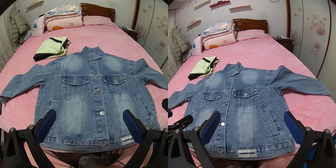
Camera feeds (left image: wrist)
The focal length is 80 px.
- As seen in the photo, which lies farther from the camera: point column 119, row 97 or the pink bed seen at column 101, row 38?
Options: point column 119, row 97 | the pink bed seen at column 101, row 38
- the pink bed seen at column 101, row 38
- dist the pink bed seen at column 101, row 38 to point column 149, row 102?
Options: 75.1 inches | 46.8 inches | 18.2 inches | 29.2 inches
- 29.2 inches
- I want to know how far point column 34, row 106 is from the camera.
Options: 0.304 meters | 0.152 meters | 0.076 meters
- 0.304 meters
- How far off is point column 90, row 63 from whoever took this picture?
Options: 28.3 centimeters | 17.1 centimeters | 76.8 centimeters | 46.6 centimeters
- 46.6 centimeters
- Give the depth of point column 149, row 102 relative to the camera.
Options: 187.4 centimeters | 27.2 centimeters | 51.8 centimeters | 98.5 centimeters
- 27.2 centimeters
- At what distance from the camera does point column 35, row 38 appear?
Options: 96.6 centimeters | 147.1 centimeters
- 96.6 centimeters
